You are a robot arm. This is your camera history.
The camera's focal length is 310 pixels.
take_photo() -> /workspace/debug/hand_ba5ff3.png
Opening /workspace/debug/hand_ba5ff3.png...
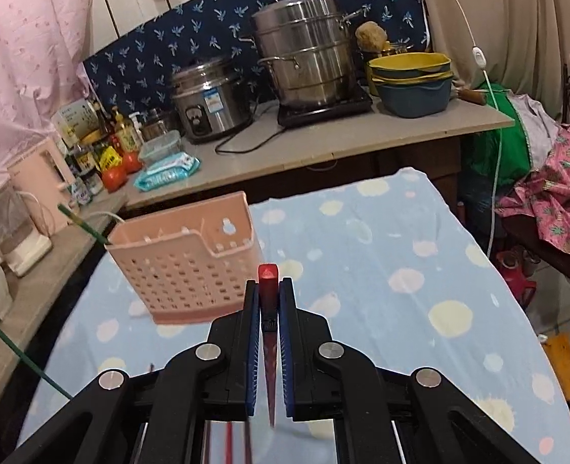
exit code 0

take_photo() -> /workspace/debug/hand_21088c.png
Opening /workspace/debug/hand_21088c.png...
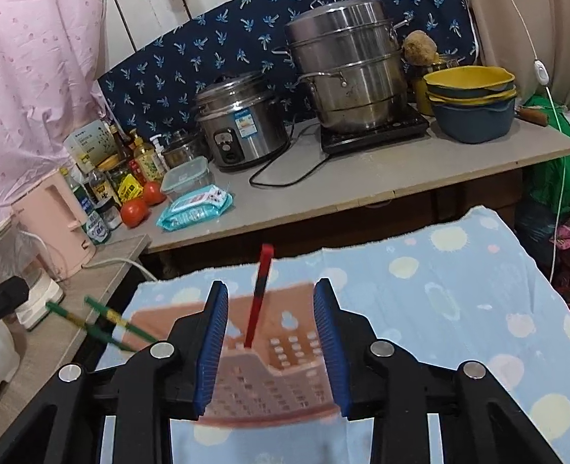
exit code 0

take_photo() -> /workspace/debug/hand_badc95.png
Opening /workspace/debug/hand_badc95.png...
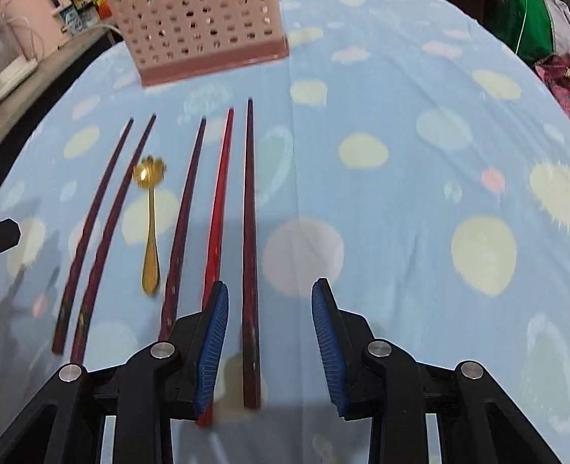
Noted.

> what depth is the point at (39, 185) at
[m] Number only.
0.264
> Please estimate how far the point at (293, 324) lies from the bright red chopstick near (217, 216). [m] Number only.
0.086
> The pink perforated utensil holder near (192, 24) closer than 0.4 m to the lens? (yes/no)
Yes.
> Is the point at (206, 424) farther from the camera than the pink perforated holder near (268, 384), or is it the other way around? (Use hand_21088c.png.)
point at (206, 424)
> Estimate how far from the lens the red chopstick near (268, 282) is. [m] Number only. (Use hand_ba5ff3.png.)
0.111
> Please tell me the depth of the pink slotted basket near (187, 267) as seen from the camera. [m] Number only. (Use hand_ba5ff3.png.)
0.358
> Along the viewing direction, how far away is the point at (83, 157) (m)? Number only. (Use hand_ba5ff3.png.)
0.959
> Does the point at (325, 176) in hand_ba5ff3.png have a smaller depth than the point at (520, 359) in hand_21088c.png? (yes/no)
No.
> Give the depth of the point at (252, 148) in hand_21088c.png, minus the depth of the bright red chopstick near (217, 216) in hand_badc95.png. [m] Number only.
0.667
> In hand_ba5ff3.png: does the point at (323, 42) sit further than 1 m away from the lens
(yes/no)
No.
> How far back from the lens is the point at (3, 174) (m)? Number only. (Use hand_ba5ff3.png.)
0.675
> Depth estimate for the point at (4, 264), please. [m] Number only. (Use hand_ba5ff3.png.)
0.607
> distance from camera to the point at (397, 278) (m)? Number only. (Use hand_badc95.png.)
0.156
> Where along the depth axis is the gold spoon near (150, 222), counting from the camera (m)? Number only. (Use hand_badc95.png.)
0.205
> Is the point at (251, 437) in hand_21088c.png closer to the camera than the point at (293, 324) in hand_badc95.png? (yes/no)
No.
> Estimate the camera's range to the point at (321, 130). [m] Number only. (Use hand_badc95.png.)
0.224
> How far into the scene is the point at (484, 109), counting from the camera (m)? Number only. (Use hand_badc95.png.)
0.213
